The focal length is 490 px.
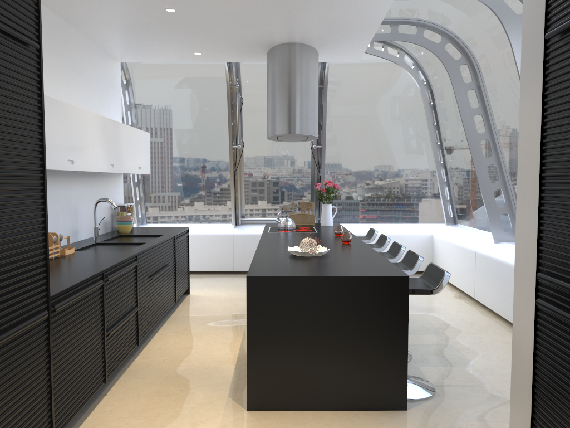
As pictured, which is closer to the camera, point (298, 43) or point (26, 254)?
point (26, 254)

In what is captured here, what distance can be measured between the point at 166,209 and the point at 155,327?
134 inches

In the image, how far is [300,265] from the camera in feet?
11.2

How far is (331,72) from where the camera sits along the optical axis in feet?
23.4

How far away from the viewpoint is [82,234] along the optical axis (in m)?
4.91

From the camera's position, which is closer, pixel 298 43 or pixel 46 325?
pixel 46 325

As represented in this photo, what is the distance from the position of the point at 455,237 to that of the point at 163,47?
14.7ft

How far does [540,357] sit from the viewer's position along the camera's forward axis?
2312mm

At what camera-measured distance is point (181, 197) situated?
791 centimetres

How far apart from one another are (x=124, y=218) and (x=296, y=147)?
312 cm

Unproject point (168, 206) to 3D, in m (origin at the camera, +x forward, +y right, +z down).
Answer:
(7.96, -1.88, -0.12)

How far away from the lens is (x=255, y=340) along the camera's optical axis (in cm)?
307

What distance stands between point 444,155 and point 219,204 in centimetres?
361

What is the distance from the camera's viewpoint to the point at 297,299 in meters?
3.05

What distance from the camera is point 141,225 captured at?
7866mm

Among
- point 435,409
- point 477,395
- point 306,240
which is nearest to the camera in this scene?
point 435,409

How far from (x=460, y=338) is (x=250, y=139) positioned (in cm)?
437

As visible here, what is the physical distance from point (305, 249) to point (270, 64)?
254cm

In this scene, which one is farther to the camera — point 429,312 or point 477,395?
point 429,312

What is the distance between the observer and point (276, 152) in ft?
25.1

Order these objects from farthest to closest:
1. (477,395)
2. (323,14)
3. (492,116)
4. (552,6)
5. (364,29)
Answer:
(492,116) > (364,29) > (323,14) > (477,395) > (552,6)

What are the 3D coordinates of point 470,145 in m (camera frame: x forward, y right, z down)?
(5.68, 2.13, -0.79)

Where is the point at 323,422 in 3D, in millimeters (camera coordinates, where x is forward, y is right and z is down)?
(2949, 228, 1245)
